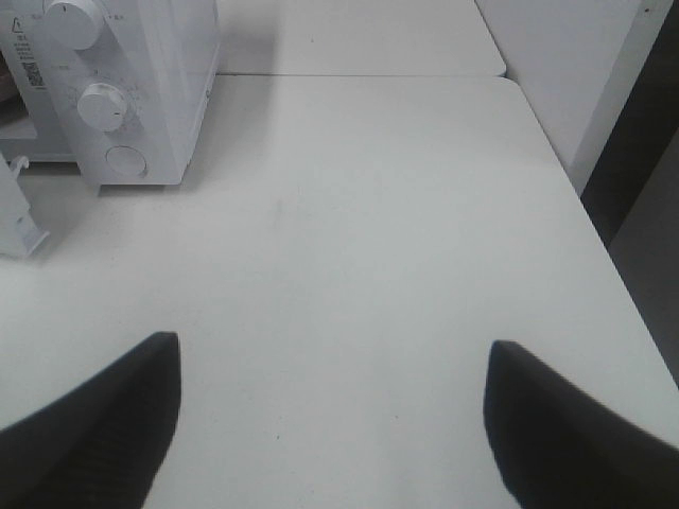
If a grasp were aimed at the exact centre of this view, on which side of the microwave at (107, 80) would the gripper close, right or left? -> right
With 12 o'clock as straight ahead, which is closer to the direction of the microwave at (107, 80) for a viewer in front of the camera looking back at it: 9 o'clock or 3 o'clock? -> 3 o'clock
